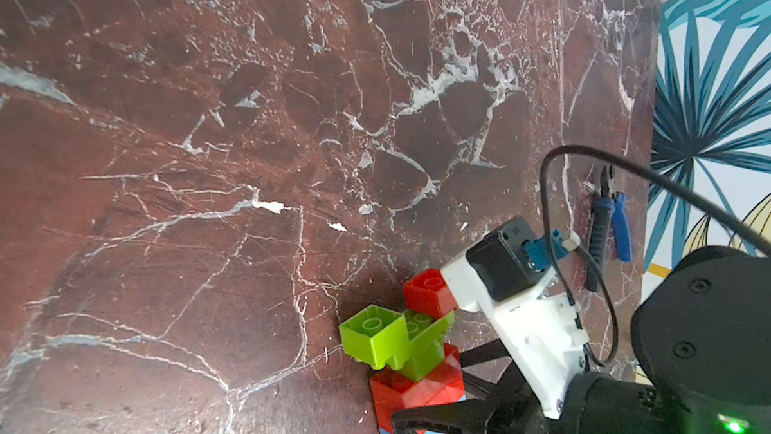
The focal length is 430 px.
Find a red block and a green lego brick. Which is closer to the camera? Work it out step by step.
Red block: at (429, 299), depth ≈ 30.7 cm
Green lego brick: at (373, 331), depth ≈ 27.3 cm
Comparison: 27.3 < 30.7
Answer: green lego brick
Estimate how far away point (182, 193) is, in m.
0.223
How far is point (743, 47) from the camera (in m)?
0.657
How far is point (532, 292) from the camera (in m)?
0.222
